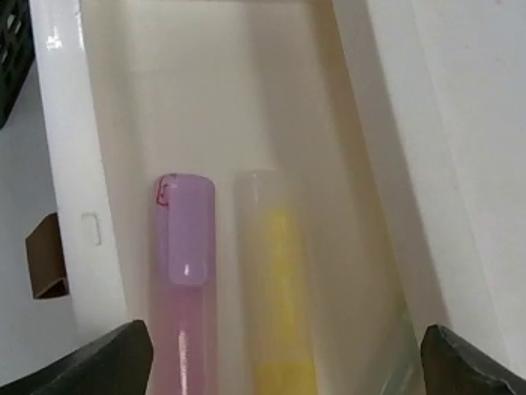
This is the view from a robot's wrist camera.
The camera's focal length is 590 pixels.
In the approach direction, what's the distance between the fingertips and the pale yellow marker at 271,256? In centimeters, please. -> Still 7.2cm.
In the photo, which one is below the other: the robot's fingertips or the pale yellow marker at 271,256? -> The robot's fingertips appear below the pale yellow marker at 271,256 in the photo.
